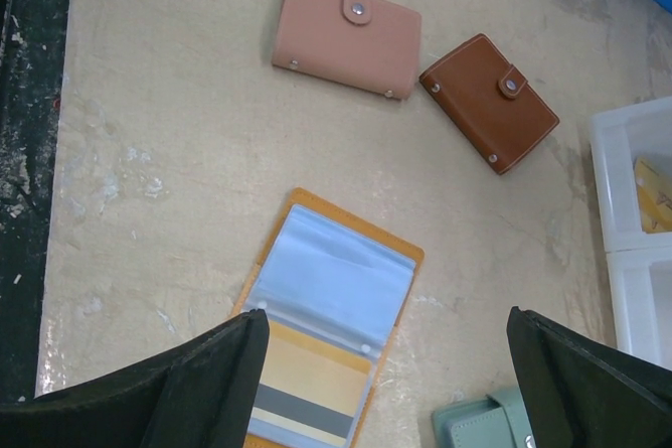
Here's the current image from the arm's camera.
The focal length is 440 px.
**Question:** Which way should the gripper move sideways to line up with the thin credit card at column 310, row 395, left or right?
[a] left
[b] right
**Answer:** a

**Question:** The green wallet at column 482, row 428 is the goal: which vertical direction on screen gets the brown wallet at column 473, row 83 there?
[a] up
[b] down
**Answer:** b

**Question:** is the thin credit card left or right of the brown wallet at column 473, row 83 in this picture?
[a] right
[b] left
**Answer:** b

